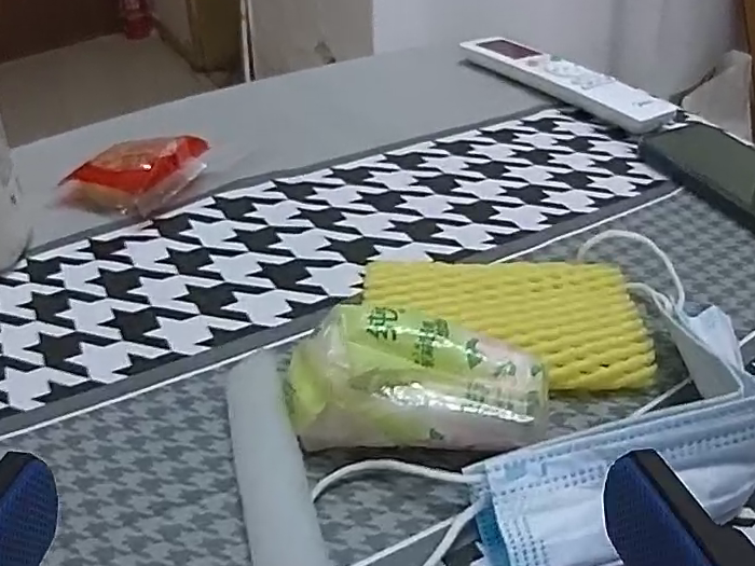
the red snack packet at (x=136, y=170) is the destination; in depth from the camera, the green-and-yellow plastic tissue pack at (x=416, y=375) goes farther
Looking at the image, the red snack packet at (x=136, y=170) is positioned relative to the translucent white rectangular foam strip at (x=282, y=515) in this vertical direction: up.
The horizontal direction the translucent white rectangular foam strip at (x=282, y=515) must move in the image to reach the green-and-yellow plastic tissue pack at (x=416, y=375) is right.
Which way the translucent white rectangular foam strip at (x=282, y=515) moves to reach the red snack packet at (x=136, y=170), left or right in the image: left.
toward the red snack packet at (x=136, y=170), the camera-relative depth direction for the translucent white rectangular foam strip at (x=282, y=515): farther
